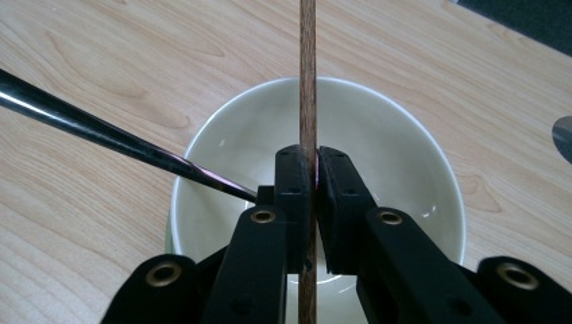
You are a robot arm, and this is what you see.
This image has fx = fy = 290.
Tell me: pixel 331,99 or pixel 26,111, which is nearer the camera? Between pixel 331,99 and pixel 26,111, the lens is nearest to pixel 26,111.
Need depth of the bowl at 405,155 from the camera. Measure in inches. Measured from the camera, the bowl at 405,155 is 5.9 inches away.
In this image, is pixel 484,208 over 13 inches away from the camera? No
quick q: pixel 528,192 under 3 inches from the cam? No
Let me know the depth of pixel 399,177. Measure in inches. From the lens, pixel 399,177 is about 6.2 inches away.
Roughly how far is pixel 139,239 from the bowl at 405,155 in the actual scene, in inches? The distance separating pixel 139,239 and the bowl at 405,155 is roughly 6.3 inches.
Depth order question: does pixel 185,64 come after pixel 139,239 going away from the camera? Yes
